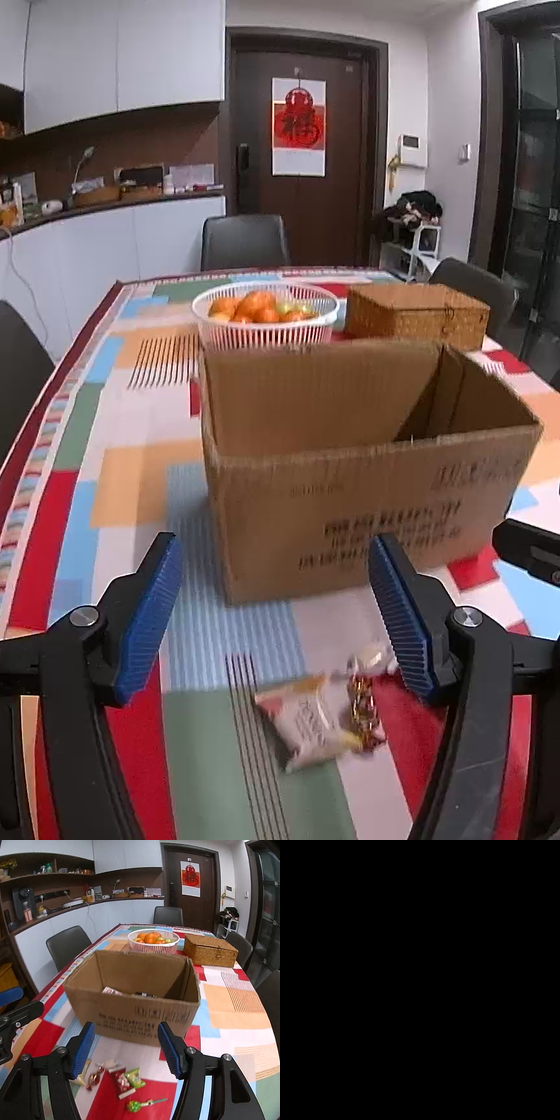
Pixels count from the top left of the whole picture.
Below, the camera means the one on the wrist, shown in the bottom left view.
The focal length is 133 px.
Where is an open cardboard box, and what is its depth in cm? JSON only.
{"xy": [135, 1010], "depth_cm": 19.9}
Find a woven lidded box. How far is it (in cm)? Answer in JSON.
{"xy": [210, 952], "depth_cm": 47.3}
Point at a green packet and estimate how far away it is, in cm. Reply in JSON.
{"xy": [135, 1078], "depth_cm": 20.6}
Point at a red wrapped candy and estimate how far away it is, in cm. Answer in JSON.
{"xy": [94, 1078], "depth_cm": 21.0}
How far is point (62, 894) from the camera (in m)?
1.355
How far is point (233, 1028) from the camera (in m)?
0.268
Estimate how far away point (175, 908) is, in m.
1.423
